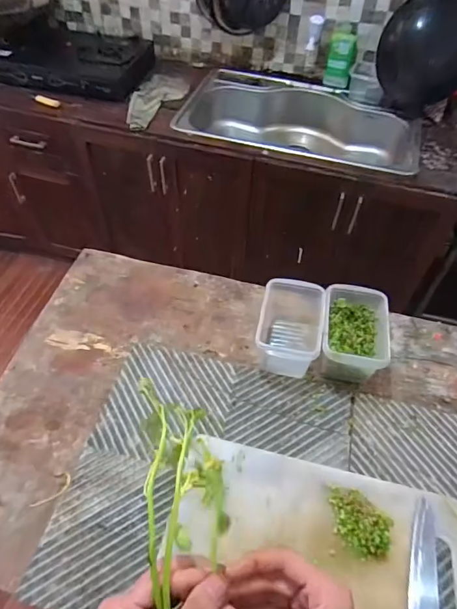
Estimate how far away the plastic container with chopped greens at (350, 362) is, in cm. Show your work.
Edges: (355, 285), (355, 382)
Real span ≈ 16.7 cm
Span in the image = 382 − 285 = 97 px
Focal length ≈ 420 px
Depth = focal length × real span ÷ span in the image = 420 × 16.7 ÷ 97 = 72.3 cm
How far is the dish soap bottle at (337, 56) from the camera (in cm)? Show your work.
Edges: (348, 23), (335, 87)
Real span ≈ 23.9 cm
Span in the image = √((348 − 335)² + (87 − 23)²) = 65 px
Depth = focal length × real span ÷ span in the image = 420 × 23.9 ÷ 65 = 154.4 cm
